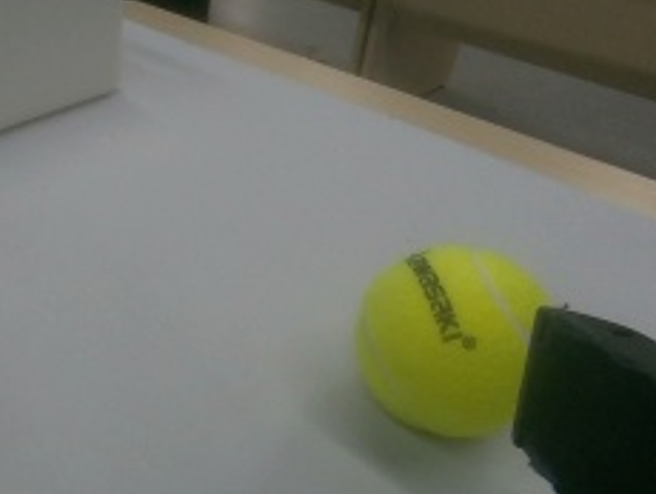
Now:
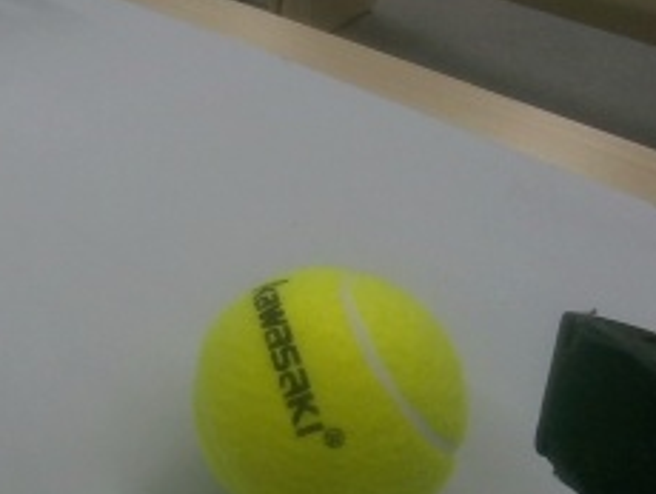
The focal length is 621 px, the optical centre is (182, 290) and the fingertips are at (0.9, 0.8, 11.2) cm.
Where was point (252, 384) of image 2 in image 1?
[411, 309]
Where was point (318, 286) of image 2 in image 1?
[454, 251]
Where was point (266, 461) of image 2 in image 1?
[419, 360]
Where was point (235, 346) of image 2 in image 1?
[397, 288]
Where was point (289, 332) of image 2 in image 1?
[436, 277]
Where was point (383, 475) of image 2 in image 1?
[501, 371]
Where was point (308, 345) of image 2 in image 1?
[451, 284]
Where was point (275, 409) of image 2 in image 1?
[427, 325]
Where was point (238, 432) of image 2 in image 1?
[398, 343]
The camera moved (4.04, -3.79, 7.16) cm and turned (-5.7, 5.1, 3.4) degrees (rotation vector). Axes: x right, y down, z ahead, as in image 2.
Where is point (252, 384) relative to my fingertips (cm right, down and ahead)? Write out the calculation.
Same point in image 1: (411, 309)
Lens distortion: small
Without the rotation = (411, 309) rotated by (5.7, -5.1, -3.4) degrees = (349, 236)
Disparity in y = 236 - 384 = -148 px
Pixels from centre = 236 - 290 = -54 px
Depth = (focal length × move down - pixels from centre × move ahead) / disparity = (621 × (-3.79) - (-54) × 7.16) / (-148) = (-2353.59 - (-386.64)) / (-148) = -1966.95 / (-148) = 13.3 cm
Right of the camera = (x - centre x) × depth / focal length = (252 - 182) × 13.3 / 621 = 1.5 cm
Down from the camera = (y - centre y) × depth / focal length = (384 - 290) × 13.3 / 621 = 2.0 cm
Offset = (right, down, depth) - fingertips = (1.5, 2.0, 13.3) - (0.9, 0.8, 11.2) = (0.6, 1.2, 2.1) cm
Is that point where the fingertips would close? no
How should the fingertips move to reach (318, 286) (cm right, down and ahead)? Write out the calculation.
Same point in image 1: (454, 251)
Lens distortion: small
Without the rotation = (454, 251) rotated by (5.7, -5.1, -3.4) degrees = (389, 177)
Disparity in y = 177 - 286 = -109 px
Pixels from centre = 177 - 290 = -113 px
Depth = (focal length × move down - pixels from centre × move ahead) / disparity = (621 × (-3.79) - (-113) × 7.16) / (-109) = (-2353.59 - (-809.08)) / (-109) = -1544.51 / (-109) = 14.2 cm
Right of the camera = (x - centre x) × depth / focal length = (318 - 182) × 14.2 / 621 = 3.1 cm
Down from the camera = (y - centre y) × depth / focal length = (286 - 290) × 14.2 / 621 = -0.1 cm
Offset = (right, down, depth) - fingertips = (3.1, -0.1, 14.2) - (0.9, 0.8, 11.2) = (2.2, -0.9, 3.0) cm
Is that point where the fingertips would close? no
